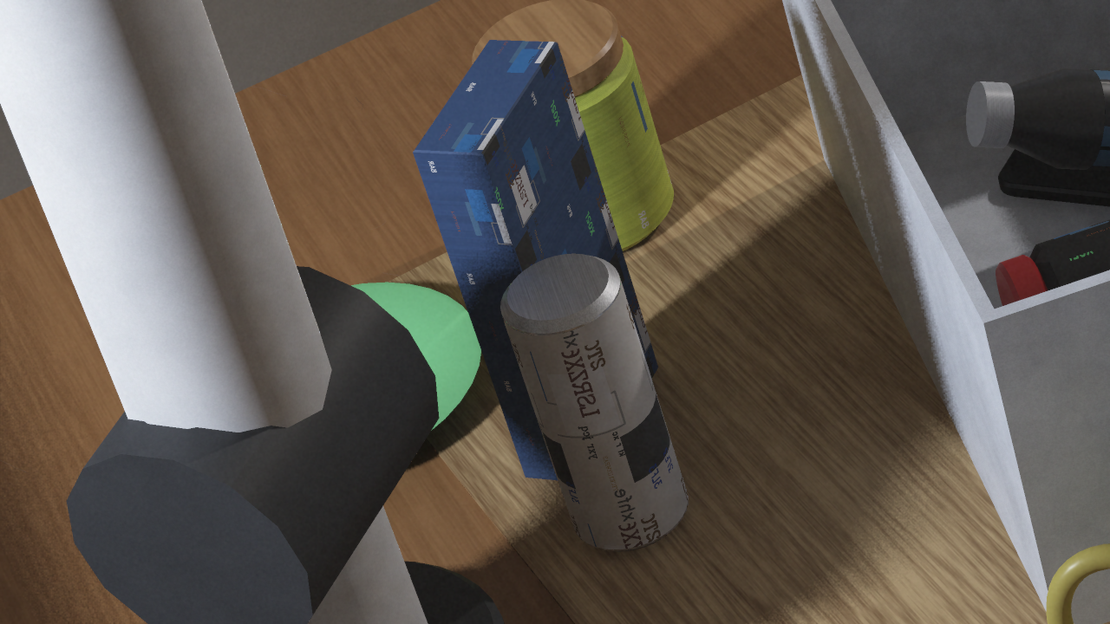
The bottle at pixel (1046, 118) is how far from the camera? Roughly is fine. Tell me briefly.
Maybe 1.7 metres.
Let me know the depth of the can at pixel (595, 401). Roughly is fine. Tell me briefly.
1.6 metres from the camera.
How far does the camera sit from the spot at pixel (933, 592)? Roughly is fine. Tell me briefly.
I'd estimate 1.6 metres.
How far from the camera would you say the spot at pixel (963, 146) is? Roughly is fine. Tell me briefly.
1.8 metres.
From the camera's point of view, is the spot at pixel (662, 114) more than 0.8 metres away?
yep
I want to know how far the spot at pixel (912, 276) is from the camera. Roughly is fine. Tell me briefly.
About 1.6 metres from the camera.
how far away is the spot at pixel (145, 489) from the camera in this shot
Roughly is fine. Tell me briefly.
1.4 metres or so.
Quick check: how far is the spot at pixel (662, 114) from the bottle at pixel (1046, 118)? Roughly is fine. Tell me briefly.
Approximately 0.3 metres.
